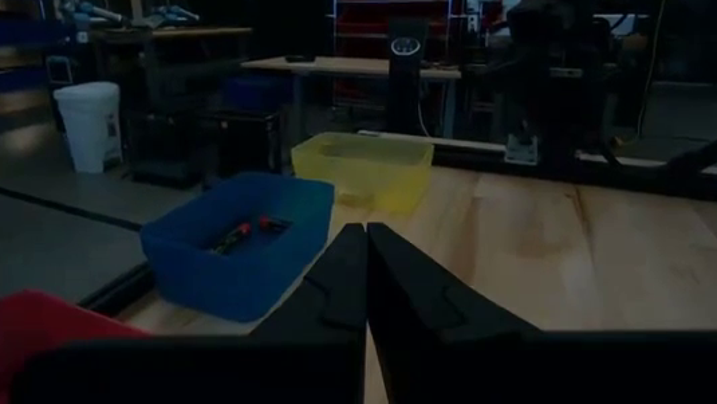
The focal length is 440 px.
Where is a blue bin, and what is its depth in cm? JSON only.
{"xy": [233, 283], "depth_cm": 36.1}
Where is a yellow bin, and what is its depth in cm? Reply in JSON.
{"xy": [375, 168], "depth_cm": 56.3}
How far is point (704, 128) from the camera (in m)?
3.386
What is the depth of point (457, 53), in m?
3.362
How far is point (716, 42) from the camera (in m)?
3.895
